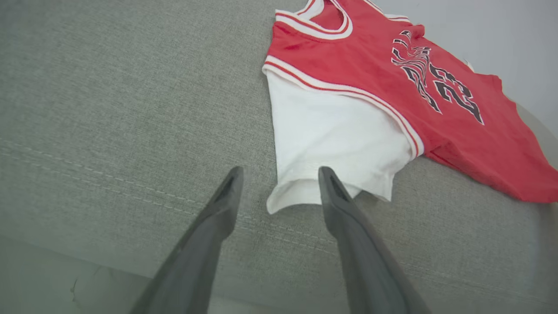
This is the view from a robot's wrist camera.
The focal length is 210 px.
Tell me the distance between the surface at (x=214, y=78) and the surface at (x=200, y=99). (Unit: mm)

Estimated: 22 mm.

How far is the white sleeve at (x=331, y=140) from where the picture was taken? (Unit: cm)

That's 16.2 cm.

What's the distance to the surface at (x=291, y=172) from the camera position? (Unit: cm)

Roughly 15.2 cm.

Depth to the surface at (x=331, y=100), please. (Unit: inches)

About 6.9 in from the camera.

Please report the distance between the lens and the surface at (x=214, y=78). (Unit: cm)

16.6 cm from the camera.

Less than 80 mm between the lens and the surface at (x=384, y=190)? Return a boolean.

False

